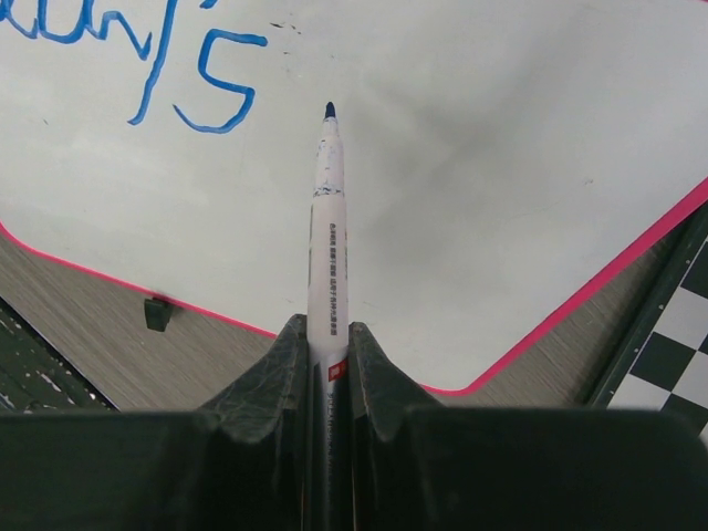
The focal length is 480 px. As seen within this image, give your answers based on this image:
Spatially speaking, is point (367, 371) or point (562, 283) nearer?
point (367, 371)

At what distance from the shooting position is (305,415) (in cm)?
10.3

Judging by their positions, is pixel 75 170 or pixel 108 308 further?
pixel 108 308

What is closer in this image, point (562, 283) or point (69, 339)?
point (562, 283)

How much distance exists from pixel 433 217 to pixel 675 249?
245 mm

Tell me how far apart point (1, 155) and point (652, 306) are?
428 mm

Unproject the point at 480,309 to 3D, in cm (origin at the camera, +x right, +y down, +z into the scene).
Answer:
(6.5, 2.3, 24.7)

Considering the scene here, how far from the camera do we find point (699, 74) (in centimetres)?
13.1

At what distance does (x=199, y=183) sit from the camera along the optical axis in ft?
0.75

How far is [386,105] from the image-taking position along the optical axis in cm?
16.6

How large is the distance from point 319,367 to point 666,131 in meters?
0.13

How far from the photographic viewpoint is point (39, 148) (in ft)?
0.79

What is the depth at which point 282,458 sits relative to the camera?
0.07 m

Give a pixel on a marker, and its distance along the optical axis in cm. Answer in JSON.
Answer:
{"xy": [328, 221], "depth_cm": 12.7}

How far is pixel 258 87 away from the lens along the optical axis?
6.91 inches

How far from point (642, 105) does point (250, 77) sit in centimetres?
12.7

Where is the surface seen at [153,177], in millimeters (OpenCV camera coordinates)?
(-100, -44, 234)

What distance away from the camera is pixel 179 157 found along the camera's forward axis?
21.8 centimetres
